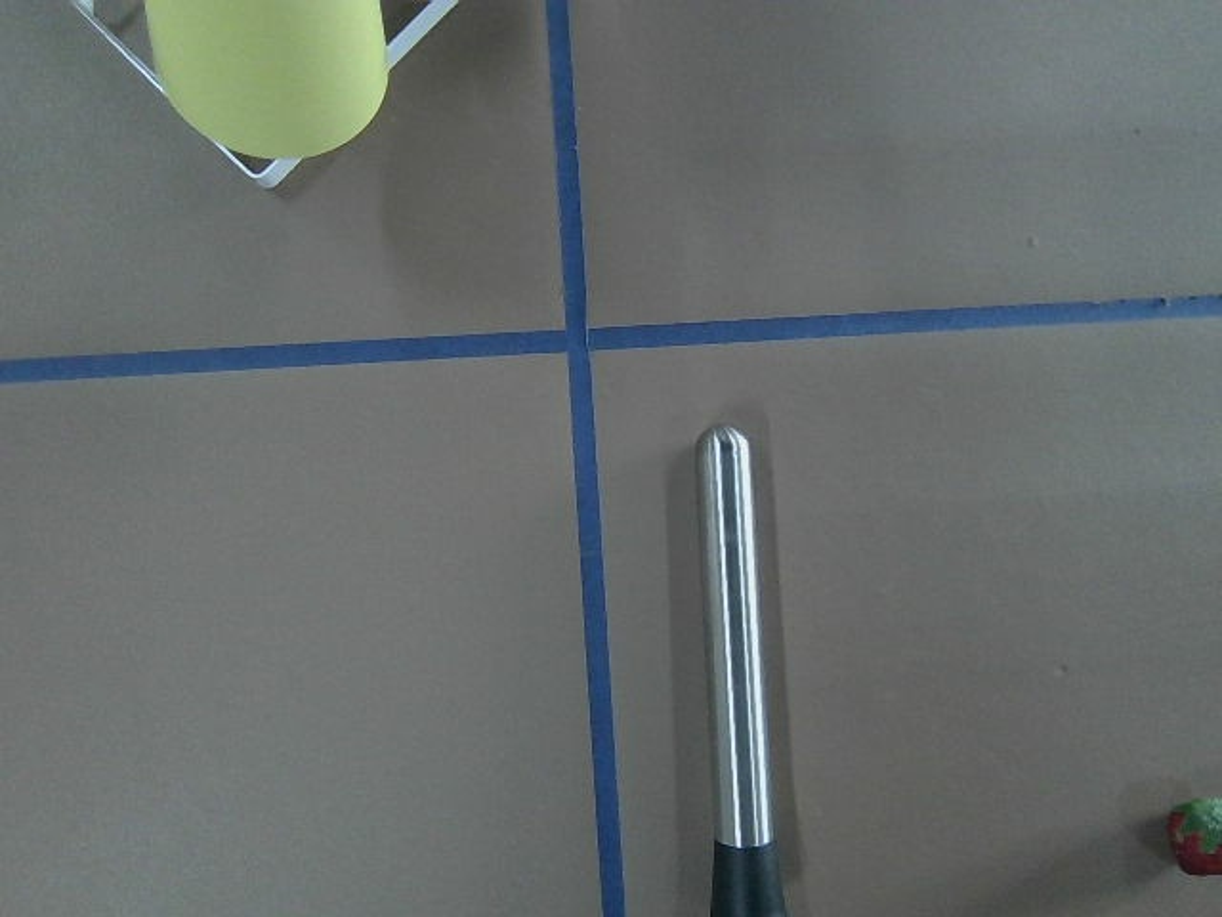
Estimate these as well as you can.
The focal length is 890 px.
- Find the true width of the metal rod at (722, 453).
- 2.2 centimetres
- The metal rod at (722, 453), length end to end?
[A] 77.7 centimetres
[B] 17.3 centimetres
[C] 36.7 centimetres
- [B]
